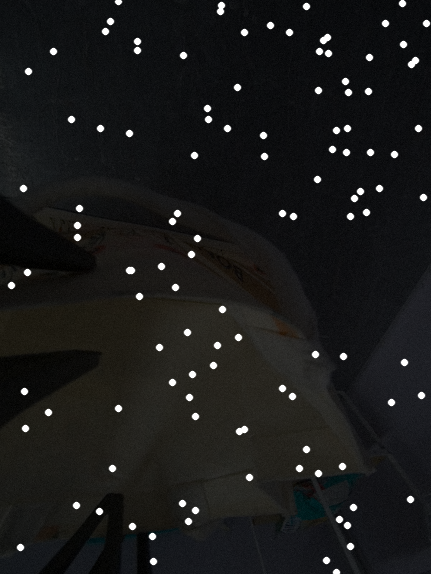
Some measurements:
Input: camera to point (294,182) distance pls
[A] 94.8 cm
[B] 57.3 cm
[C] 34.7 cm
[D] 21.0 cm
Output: [C] 34.7 cm
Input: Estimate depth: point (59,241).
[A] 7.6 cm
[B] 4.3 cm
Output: [A] 7.6 cm
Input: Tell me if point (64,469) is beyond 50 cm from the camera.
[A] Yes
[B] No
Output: [B] No
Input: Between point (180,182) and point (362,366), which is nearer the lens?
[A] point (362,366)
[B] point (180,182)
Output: [B] point (180,182)
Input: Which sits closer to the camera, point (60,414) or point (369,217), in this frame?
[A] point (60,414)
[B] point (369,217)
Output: [A] point (60,414)
